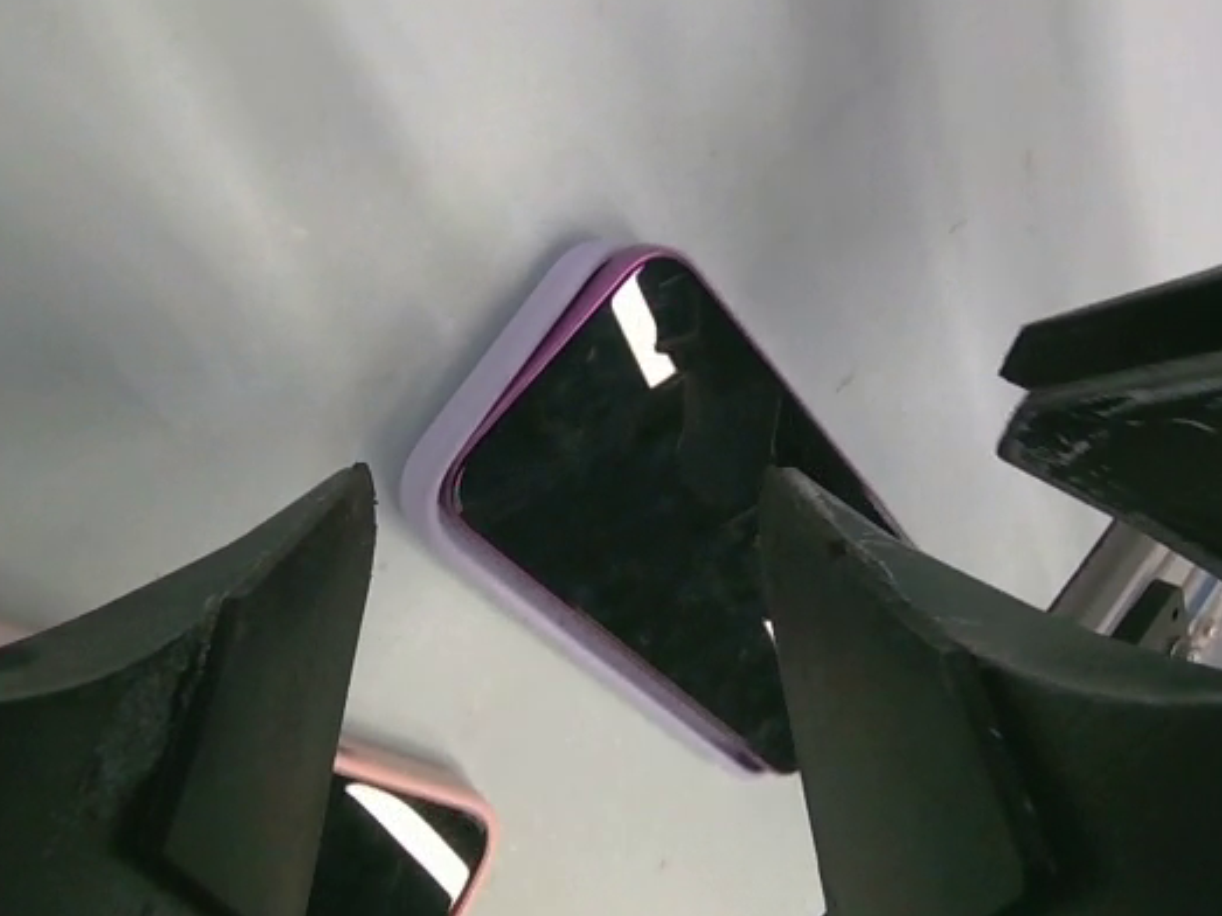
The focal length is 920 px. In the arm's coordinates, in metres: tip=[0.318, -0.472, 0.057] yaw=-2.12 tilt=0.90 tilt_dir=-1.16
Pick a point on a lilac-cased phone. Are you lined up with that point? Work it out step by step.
Lilac-cased phone: pixel (636, 515)
Going straight down, the gripper lands at: (470, 451)
Gap right in the picture ≈ 0.039 m
Gap up in the picture ≈ -0.020 m
Picture right, in the arm's axes = (cos(yaw), sin(yaw)) = (cos(-2.12), sin(-2.12)) = (-0.522, -0.853)
Picture up, in the arm's axes = (-sin(yaw), cos(yaw)) = (0.853, -0.522)
Move = gap right × picture right + gap up × picture up = 0.039 × (-0.522, -0.853) + (-0.020) × (0.853, -0.522) = (-0.037, -0.023) m
Target = tip + move = (0.318, -0.472) + (-0.037, -0.023) = (0.281, -0.495) m
Length of the move = √((-0.037)² + (-0.023)²) = 0.044 m
Lined up (within 0.02 m)? 0.044 ≥ 0.02, so no
